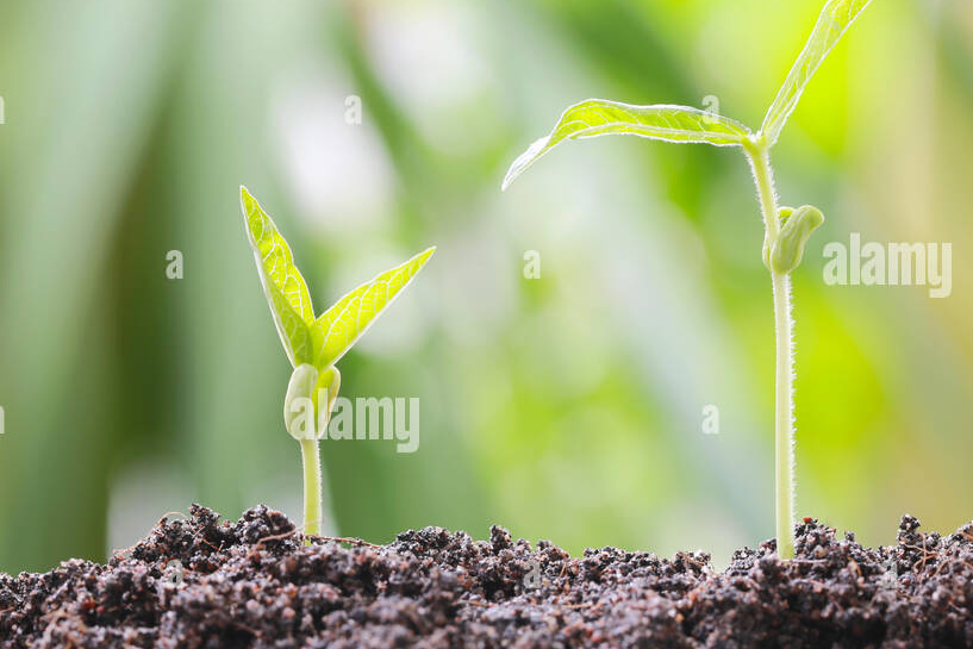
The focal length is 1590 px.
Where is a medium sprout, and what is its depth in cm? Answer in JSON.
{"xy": [313, 339], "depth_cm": 19.7}
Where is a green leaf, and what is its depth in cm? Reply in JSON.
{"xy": [634, 124], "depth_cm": 18.3}
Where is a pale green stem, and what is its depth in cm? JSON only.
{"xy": [779, 363], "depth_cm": 19.3}
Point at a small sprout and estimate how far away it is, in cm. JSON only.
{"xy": [777, 220], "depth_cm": 19.0}
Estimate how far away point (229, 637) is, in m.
0.171
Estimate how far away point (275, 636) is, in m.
0.170
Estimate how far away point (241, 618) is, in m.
0.171
